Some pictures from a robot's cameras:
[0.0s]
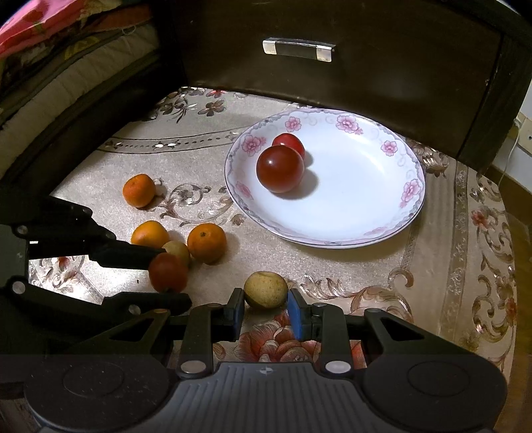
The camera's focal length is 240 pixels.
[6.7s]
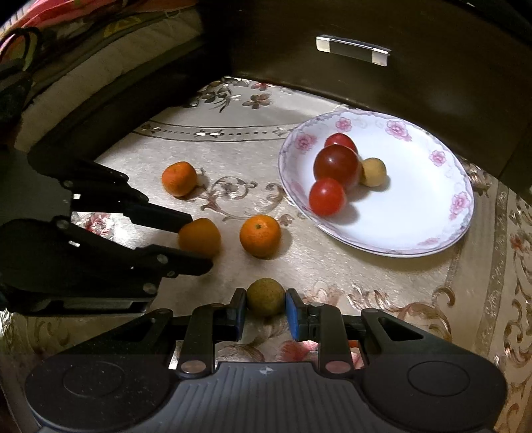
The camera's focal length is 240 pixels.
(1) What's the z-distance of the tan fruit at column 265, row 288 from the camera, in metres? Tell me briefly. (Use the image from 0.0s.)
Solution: It's about 0.14 m away.
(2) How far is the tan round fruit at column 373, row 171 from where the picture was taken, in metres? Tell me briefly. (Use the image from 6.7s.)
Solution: About 0.19 m from the camera.
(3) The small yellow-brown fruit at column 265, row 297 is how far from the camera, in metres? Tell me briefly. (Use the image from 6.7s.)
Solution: Around 0.14 m.
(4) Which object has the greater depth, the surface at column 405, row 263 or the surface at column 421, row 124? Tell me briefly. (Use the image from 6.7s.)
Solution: Farther: the surface at column 421, row 124
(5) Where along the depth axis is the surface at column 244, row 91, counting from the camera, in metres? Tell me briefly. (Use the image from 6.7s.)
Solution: Maybe 0.34 m.
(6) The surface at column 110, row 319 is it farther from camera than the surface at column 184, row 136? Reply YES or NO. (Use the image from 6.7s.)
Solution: NO
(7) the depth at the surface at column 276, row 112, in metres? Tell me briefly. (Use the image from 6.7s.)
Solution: It's about 0.30 m away.
